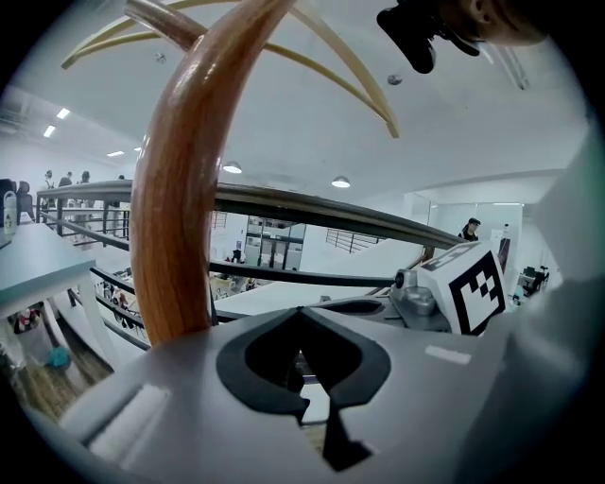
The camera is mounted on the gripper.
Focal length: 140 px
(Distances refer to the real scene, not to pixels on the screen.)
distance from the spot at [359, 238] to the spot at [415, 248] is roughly 2.680 m
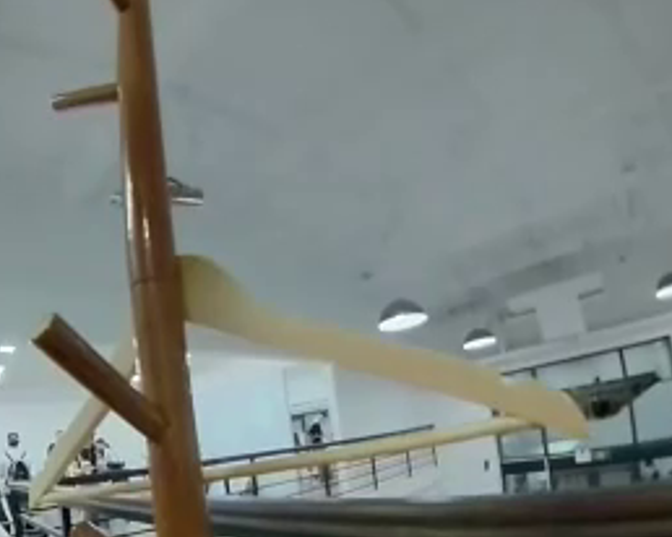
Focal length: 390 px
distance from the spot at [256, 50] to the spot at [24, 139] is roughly 1.698 m
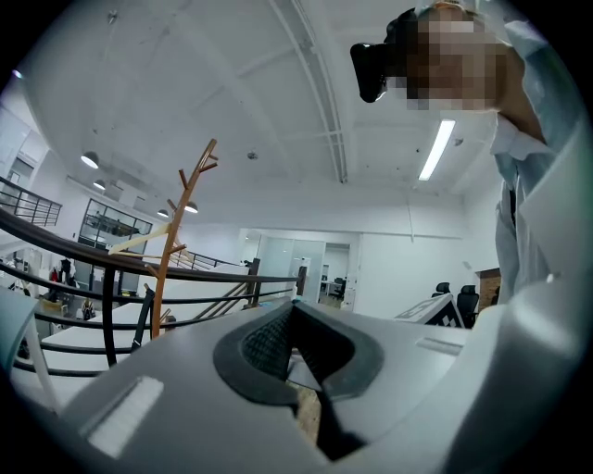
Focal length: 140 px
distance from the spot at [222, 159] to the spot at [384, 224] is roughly 4.138 m
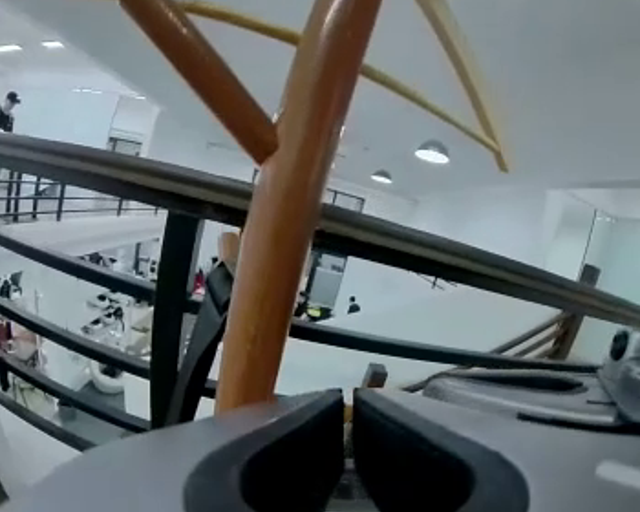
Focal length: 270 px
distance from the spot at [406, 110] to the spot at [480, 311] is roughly 3.272 m
